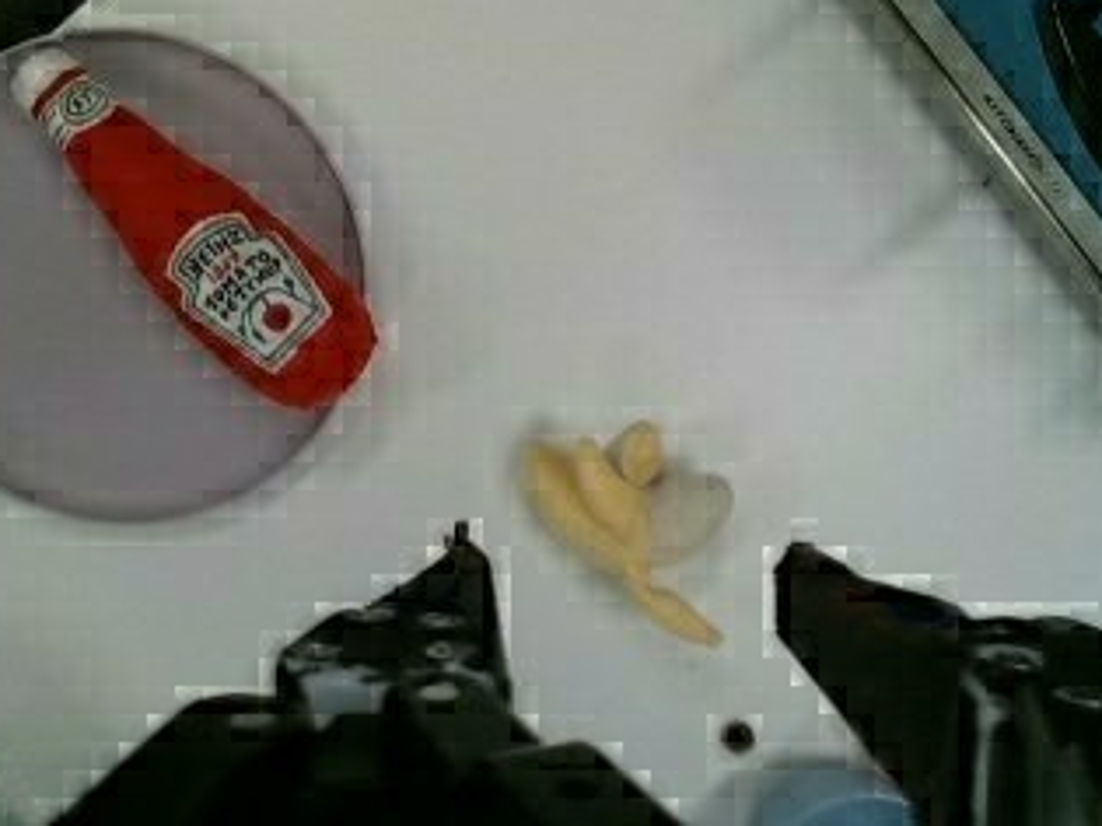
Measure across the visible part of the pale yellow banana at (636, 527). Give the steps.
True size ≈ 6.9 cm
Edge pixels: (602, 568), (686, 470)
Size in the image = √((686 − 602)² + (568 − 470)²) = 129 px
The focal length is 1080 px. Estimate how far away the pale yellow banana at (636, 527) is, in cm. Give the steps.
Depth = focal length × true size / size in the image = 1080 × 6.9 / 129 = 57.8 cm
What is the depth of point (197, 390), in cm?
55.9
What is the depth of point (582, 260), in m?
0.573
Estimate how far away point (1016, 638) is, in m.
0.129
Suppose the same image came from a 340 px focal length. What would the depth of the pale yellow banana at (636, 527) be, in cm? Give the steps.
Depth = focal length × true size / size in the image = 340 × 6.9 / 129 = 18.2 cm
